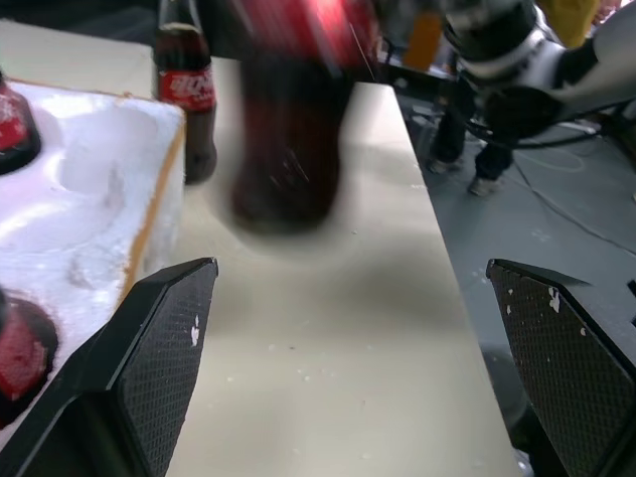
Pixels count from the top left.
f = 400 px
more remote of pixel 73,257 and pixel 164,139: pixel 164,139
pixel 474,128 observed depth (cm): 39
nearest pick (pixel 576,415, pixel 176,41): pixel 576,415
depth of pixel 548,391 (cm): 8
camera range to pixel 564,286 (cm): 7
